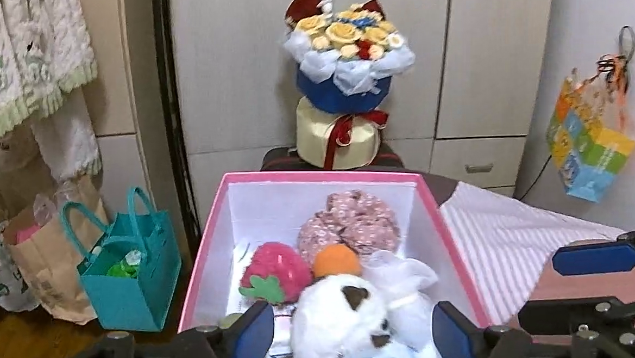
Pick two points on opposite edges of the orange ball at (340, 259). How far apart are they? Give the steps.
Actual size ~ 4.3 cm
Edges: (311, 263), (359, 258)
Size in the image = sqrt((359 - 311)**2 + (263 - 258)**2) = 48 px
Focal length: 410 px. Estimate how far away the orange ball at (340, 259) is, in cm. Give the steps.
Distance = focal length * actual size / size in the image = 410 * 4.3 / 48 = 36.7 cm
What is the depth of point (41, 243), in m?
0.79
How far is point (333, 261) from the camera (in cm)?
34.6
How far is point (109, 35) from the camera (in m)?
0.89
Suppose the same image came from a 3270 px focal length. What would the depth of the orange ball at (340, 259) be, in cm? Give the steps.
Distance = focal length * actual size / size in the image = 3270 * 4.3 / 48 = 292.9 cm
